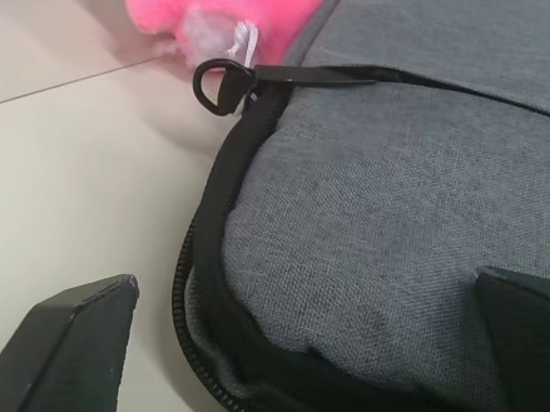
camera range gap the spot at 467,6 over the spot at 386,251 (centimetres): 8.5
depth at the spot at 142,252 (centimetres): 14.2
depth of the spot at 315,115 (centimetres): 13.4
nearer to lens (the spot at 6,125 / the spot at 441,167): spot at 441,167
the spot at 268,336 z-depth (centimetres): 9.4
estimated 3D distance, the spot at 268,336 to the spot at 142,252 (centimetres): 6.2
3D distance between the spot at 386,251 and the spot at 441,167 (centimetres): 3.2
